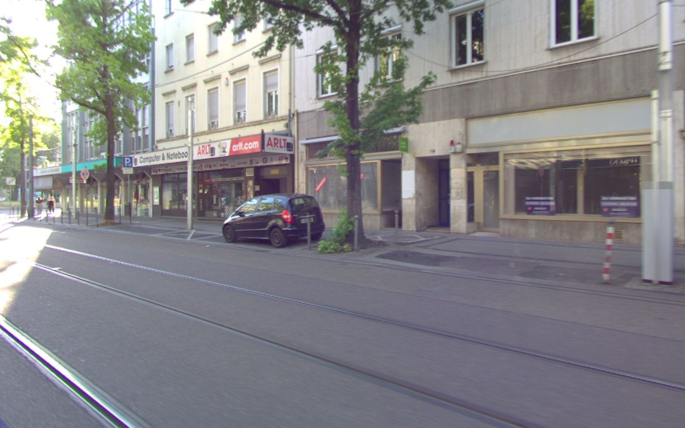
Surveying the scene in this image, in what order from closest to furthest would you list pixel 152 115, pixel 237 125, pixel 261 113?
1. pixel 261 113
2. pixel 237 125
3. pixel 152 115

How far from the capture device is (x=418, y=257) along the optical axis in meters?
11.6

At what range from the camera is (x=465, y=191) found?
49.2 feet

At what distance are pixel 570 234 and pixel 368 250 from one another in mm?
5763

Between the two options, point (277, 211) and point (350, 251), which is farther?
point (277, 211)

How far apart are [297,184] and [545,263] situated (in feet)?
40.8

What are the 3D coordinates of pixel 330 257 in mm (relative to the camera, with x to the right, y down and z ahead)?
(-323, 1110, 12038)

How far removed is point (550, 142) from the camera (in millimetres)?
13056

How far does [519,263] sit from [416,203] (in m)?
6.25

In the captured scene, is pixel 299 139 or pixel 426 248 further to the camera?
pixel 299 139

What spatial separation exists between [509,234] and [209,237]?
1160 cm

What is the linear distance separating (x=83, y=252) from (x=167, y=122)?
1746 cm

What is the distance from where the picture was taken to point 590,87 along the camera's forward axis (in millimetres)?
12240

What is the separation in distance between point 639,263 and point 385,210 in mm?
9465

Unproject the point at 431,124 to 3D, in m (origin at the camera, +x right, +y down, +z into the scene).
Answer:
(3.09, -3.03, 15.65)

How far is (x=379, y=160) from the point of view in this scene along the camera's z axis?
56.9 feet

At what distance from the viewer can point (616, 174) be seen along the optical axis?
65.2 feet

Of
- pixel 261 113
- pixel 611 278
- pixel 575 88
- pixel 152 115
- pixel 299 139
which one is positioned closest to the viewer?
pixel 611 278

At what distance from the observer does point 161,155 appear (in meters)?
25.5

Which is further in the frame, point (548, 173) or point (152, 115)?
point (152, 115)

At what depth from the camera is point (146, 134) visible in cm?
3239

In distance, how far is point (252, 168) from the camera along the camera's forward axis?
22.6m

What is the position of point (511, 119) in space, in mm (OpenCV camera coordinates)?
(5204, -2827, 13844)
